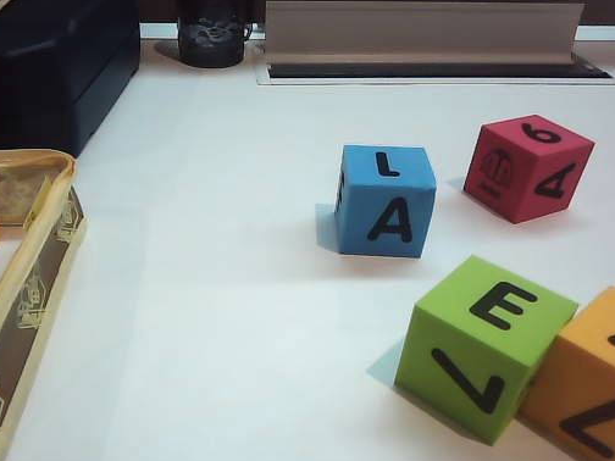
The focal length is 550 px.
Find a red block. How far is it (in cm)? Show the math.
Location: (526, 166)
Edge pixels: (475, 147), (575, 190)
Size in the image = sqrt((575 - 475)^2 + (190 - 147)^2) = 109 px
Real size: about 7.2 cm
Depth = focal length * real size / size in the image = 550 * 7.2 / 109 = 36.3 cm
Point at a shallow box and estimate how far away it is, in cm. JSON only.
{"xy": [5, 344], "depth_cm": 24.3}
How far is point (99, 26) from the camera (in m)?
0.469
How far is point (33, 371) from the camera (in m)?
0.266
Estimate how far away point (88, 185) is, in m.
0.408
